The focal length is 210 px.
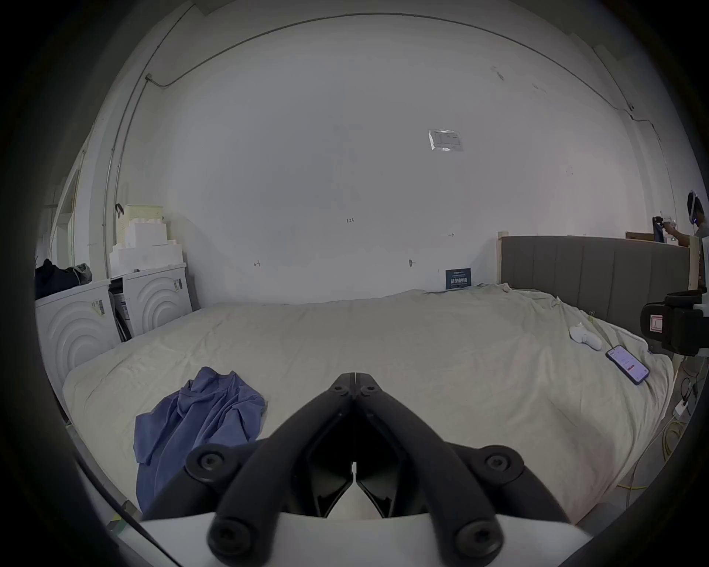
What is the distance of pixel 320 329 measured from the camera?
76.1 centimetres

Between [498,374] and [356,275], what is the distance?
96.7 cm

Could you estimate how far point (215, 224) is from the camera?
125.3 cm

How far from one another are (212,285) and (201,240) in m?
0.355

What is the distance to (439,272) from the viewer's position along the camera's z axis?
121.5 centimetres

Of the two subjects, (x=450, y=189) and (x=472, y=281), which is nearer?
(x=450, y=189)

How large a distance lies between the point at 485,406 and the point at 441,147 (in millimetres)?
1376

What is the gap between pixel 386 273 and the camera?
4.059ft

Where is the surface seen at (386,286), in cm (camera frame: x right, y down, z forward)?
(18.7, 1.5, 124.9)

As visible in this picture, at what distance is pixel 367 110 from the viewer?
1.051 meters

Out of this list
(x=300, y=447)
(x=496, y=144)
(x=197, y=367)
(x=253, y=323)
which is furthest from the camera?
(x=496, y=144)

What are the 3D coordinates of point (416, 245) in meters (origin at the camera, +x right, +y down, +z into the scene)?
(0.365, -0.231, 1.197)

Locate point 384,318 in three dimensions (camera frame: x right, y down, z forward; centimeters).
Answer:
(11.8, 13.6, 82.3)

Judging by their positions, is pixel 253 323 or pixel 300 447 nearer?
pixel 300 447

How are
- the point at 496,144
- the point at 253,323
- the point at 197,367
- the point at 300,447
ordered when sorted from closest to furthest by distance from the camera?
1. the point at 300,447
2. the point at 197,367
3. the point at 253,323
4. the point at 496,144

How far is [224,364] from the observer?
51.3 cm

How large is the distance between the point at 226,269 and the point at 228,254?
109mm

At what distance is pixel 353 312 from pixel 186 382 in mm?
714

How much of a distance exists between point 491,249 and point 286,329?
1.273 metres

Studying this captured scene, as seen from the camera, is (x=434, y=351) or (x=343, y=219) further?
(x=343, y=219)

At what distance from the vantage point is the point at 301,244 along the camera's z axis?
48.85 inches

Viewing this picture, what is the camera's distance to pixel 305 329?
2.534 ft

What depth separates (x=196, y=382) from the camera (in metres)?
0.374
